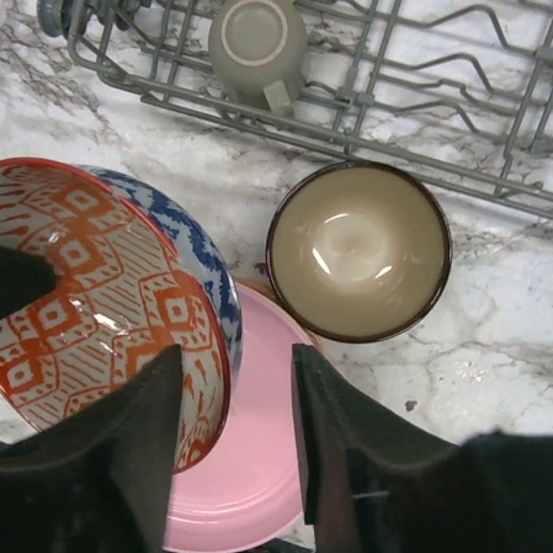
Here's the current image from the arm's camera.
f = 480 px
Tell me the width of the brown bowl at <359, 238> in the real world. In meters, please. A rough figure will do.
0.11 m
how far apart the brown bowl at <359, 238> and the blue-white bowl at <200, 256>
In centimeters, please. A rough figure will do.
23 cm
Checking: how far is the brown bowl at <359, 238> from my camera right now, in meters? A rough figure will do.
0.34 m
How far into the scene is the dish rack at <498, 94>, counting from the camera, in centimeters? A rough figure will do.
32 cm
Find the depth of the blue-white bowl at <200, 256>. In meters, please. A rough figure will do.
0.13 m
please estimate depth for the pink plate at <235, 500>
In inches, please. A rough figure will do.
13 in
